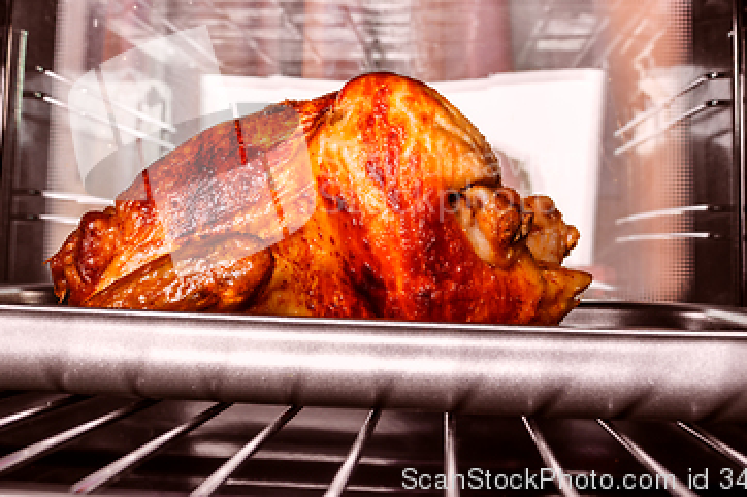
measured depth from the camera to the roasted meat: 52 cm.
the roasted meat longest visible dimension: 24 cm.
